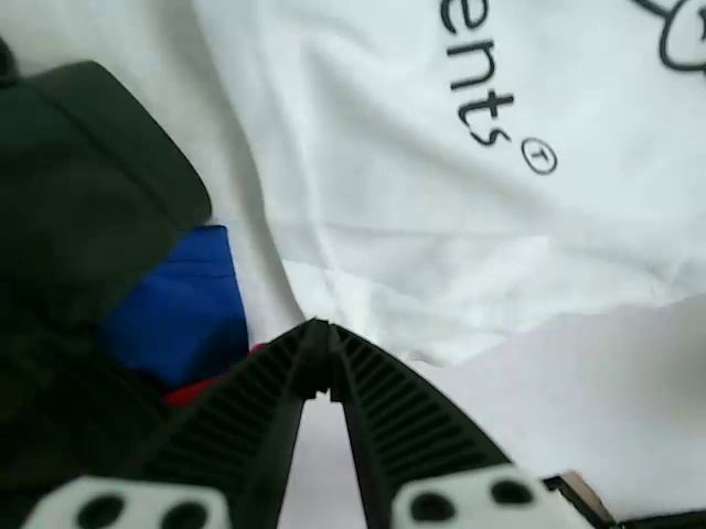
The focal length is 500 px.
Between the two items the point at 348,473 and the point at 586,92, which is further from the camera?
the point at 348,473

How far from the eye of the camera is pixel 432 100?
163mm

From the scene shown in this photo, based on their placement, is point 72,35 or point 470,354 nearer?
point 72,35

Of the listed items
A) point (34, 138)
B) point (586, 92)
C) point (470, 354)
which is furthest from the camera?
point (470, 354)

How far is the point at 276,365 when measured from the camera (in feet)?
0.368

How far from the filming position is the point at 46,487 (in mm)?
164

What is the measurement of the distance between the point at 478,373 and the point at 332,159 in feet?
0.387

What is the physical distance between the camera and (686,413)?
24.3cm

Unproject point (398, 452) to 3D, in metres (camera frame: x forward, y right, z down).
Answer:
(0.088, 0.008, 0.033)

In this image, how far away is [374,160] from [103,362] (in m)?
0.119

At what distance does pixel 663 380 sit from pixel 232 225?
20.6 cm

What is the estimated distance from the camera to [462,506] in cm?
7.2

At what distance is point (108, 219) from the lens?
0.496 feet

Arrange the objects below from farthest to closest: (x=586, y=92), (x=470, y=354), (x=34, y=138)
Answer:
(x=470, y=354) > (x=586, y=92) > (x=34, y=138)

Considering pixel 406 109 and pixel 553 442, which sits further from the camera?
pixel 553 442

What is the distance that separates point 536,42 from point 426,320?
0.108 meters

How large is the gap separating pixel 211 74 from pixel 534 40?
0.332 feet

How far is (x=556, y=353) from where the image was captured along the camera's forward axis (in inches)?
8.67

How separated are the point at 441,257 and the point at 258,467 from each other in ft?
0.410

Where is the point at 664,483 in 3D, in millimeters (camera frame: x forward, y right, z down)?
(269, 169, 119)

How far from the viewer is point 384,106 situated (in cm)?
16.3

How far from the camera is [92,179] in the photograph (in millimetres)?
146

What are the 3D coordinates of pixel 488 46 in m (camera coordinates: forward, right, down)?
(0.156, 0.042, -0.068)
